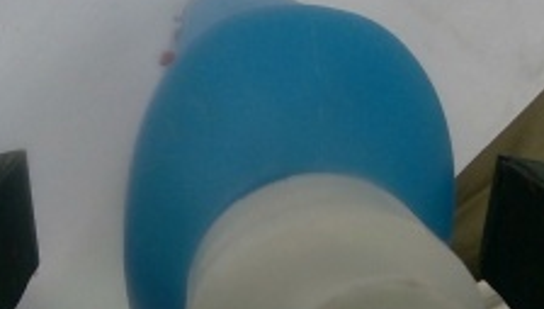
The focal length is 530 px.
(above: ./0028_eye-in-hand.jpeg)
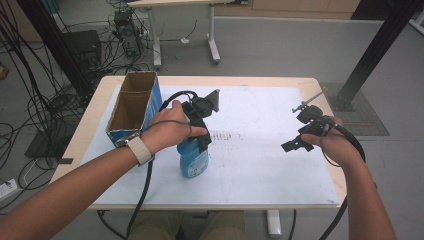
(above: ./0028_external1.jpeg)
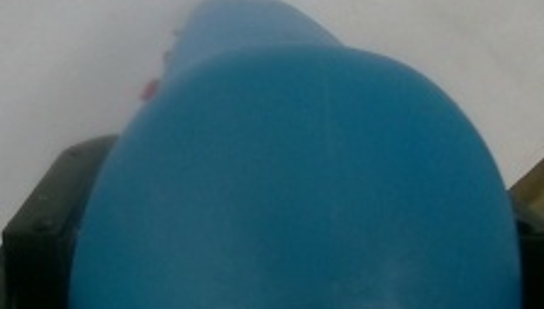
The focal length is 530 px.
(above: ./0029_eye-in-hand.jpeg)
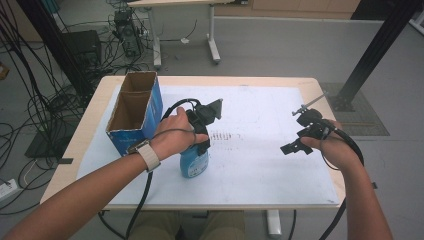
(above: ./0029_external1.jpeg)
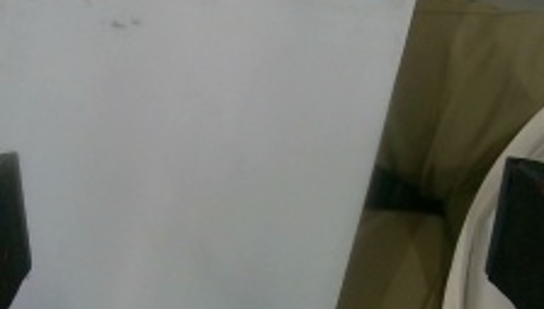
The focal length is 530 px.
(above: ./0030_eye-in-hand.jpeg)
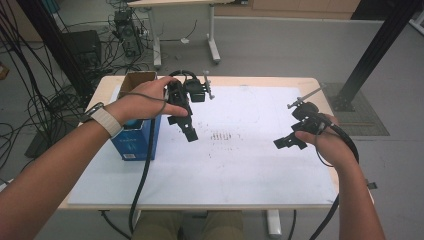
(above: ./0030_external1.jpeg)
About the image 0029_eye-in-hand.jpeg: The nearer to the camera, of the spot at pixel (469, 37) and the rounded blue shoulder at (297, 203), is the rounded blue shoulder at (297, 203).
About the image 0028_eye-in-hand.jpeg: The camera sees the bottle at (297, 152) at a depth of 7 centimeters.
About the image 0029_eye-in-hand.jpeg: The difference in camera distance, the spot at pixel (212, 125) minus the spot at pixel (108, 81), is -14 centimeters.
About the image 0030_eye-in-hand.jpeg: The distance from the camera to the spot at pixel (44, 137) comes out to 27 centimeters.
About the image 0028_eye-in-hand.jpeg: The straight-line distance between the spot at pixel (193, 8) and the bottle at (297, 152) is 16 centimeters.
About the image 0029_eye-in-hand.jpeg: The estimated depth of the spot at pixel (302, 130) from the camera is 6 centimeters.
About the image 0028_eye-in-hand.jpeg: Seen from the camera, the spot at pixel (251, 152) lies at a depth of 7 centimeters.
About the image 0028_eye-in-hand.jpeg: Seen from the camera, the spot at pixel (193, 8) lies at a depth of 21 centimeters.
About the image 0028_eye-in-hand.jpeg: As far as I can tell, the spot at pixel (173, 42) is 22 centimeters from the camera.
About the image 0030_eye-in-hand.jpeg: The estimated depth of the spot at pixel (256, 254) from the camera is 30 centimeters.
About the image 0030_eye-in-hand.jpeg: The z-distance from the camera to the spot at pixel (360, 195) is 31 centimeters.
